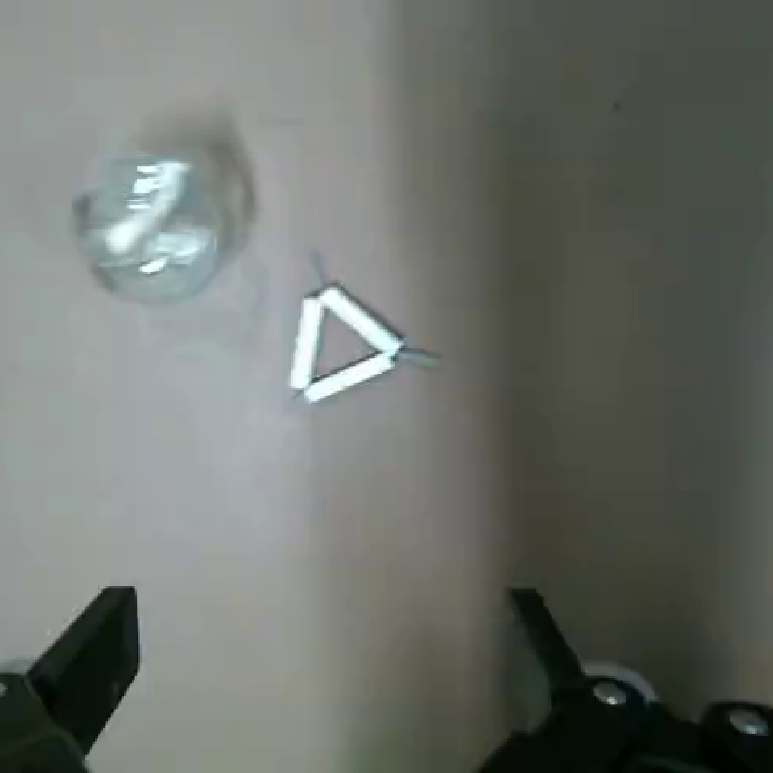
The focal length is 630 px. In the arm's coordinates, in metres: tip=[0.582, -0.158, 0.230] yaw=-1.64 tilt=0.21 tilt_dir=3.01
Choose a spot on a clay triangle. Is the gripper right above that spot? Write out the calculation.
Clay triangle: at (338, 347)
Where the gripper would land: (356, 350)
Gap right in the picture ≈ -0.010 m
Gap up in the picture ≈ 0.002 m
Picture right, in the arm's axes = (cos(yaw), sin(yaw)) = (cos(-1.64), sin(-1.64)) = (-0.069, -0.998)
Picture up, in the arm's axes = (-sin(yaw), cos(yaw)) = (0.998, -0.069)
Move = gap right · picture right + gap up · picture up = -0.010 · (-0.069, -0.998) + 0.002 · (0.998, -0.069) = (0.003, 0.010) m
Target = tip + move = (0.582, -0.158) + (0.003, 0.010) = (0.585, -0.148) m
Distance to move = √(0.003² + 0.010²) = 0.010 m
Lined up (within 0.02 m)? 0.010 < 0.02, so yes
